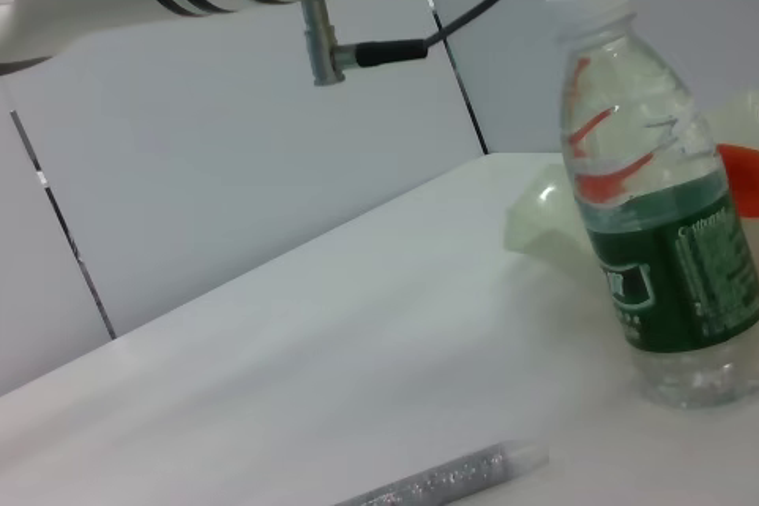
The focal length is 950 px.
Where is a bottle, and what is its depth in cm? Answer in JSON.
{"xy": [644, 166], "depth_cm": 36.8}
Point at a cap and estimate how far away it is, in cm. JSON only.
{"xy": [590, 5], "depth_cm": 36.6}
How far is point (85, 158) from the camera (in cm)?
83.6
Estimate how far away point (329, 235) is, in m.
0.891
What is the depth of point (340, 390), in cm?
53.7
